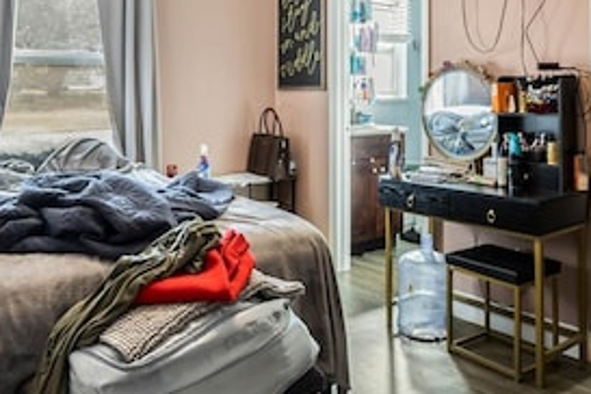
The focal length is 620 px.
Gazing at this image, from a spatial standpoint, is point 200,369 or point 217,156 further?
point 217,156

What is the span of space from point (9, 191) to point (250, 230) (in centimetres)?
120

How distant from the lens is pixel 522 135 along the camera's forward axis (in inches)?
117

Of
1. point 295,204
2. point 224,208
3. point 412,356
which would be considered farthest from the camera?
point 295,204

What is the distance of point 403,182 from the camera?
315 centimetres

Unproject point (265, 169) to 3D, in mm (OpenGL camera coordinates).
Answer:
(-208, 214, -4475)

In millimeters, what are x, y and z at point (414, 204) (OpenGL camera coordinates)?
(602, -25, -3113)

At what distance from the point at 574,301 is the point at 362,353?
105 centimetres

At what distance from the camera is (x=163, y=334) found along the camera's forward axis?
1583mm

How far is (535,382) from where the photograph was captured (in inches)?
109

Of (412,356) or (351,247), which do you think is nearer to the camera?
(412,356)

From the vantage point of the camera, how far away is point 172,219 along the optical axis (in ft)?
7.11

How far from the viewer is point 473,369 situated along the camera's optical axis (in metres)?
2.90

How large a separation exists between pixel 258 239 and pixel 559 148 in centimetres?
150

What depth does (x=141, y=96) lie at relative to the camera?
12.9 ft

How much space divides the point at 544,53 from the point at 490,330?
1434mm

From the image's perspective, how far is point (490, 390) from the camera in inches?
106

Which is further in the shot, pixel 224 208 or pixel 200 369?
pixel 224 208

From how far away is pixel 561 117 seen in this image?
9.07ft

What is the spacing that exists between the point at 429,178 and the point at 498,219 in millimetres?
563

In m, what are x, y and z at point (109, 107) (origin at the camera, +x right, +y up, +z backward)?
(-1.16, 0.58, -3.90)

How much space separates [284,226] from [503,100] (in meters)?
1.35

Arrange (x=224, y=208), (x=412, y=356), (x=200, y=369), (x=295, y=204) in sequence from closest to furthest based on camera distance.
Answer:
(x=200, y=369)
(x=224, y=208)
(x=412, y=356)
(x=295, y=204)
